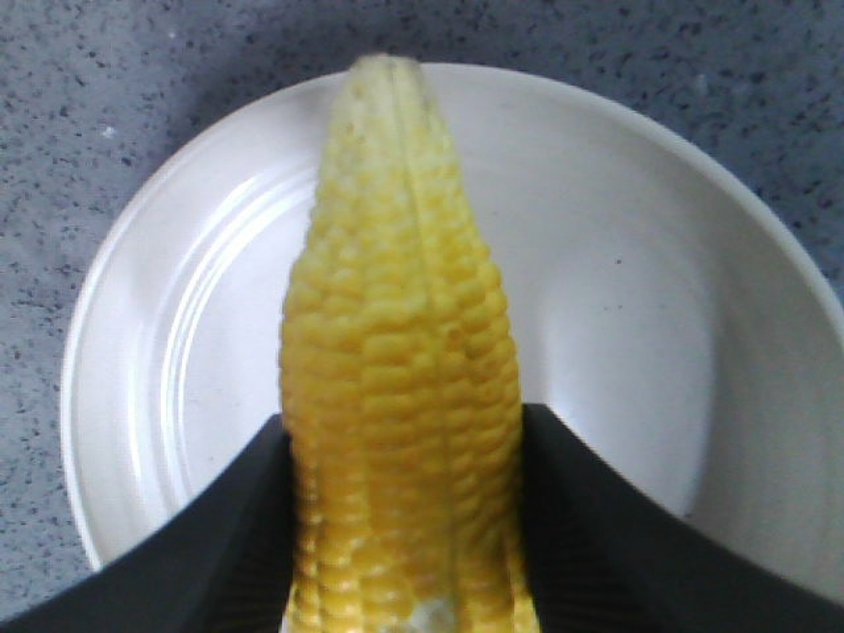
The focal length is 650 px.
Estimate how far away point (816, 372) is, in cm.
12.5
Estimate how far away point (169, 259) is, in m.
0.17
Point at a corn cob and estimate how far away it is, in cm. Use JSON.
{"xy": [402, 398], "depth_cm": 9.4}
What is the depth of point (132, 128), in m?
0.18
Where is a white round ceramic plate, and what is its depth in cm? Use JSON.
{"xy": [678, 323], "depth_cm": 14.1}
